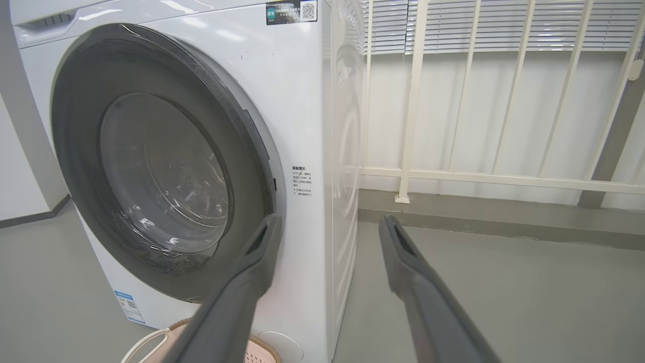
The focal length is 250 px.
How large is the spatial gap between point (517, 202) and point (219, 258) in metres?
1.43

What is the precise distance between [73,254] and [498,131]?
6.347ft

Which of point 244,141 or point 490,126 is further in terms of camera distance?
point 490,126

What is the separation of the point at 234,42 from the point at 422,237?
1.04 meters

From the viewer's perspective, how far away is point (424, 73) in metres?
1.10

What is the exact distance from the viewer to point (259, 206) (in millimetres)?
356

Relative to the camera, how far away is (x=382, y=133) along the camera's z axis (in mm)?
1212

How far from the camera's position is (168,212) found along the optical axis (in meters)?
0.54

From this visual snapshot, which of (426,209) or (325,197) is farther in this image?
(426,209)

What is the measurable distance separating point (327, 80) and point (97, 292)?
1021mm

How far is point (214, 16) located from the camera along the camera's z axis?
1.084 feet

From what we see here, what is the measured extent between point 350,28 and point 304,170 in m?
0.29

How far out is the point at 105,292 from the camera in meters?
0.80

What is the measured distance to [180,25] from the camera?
344 mm

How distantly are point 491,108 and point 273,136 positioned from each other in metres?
1.13

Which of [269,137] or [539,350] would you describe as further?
[539,350]

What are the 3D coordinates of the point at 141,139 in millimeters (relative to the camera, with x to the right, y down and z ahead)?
(-357, -83, 490)

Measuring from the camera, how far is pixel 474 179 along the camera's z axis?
1.10m

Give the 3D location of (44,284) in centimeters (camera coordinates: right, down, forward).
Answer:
(-98.3, 37.1, 83.3)

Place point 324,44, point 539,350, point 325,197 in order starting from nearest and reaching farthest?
point 324,44 < point 325,197 < point 539,350

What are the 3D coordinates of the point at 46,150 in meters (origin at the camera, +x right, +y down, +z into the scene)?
(-1.508, -0.170, 1.299)

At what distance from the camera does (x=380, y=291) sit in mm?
771

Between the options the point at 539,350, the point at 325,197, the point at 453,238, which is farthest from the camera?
the point at 453,238
